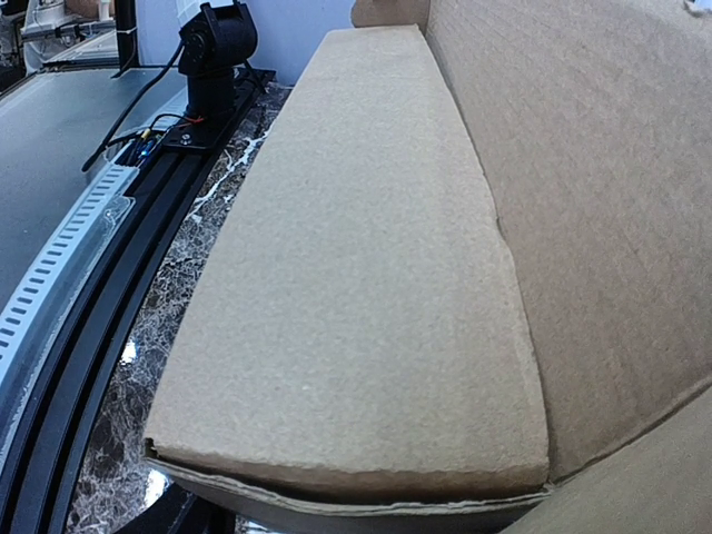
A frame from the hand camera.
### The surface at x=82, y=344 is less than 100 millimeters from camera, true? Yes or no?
no

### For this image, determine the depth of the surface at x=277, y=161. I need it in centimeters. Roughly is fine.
10 centimeters

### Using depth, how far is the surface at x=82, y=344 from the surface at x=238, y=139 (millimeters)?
307 millimeters

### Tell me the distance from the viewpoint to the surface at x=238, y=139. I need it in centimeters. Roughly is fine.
44 centimeters

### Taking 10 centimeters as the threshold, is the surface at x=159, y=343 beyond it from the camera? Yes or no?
yes

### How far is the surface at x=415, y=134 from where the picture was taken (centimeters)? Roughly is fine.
10 centimeters

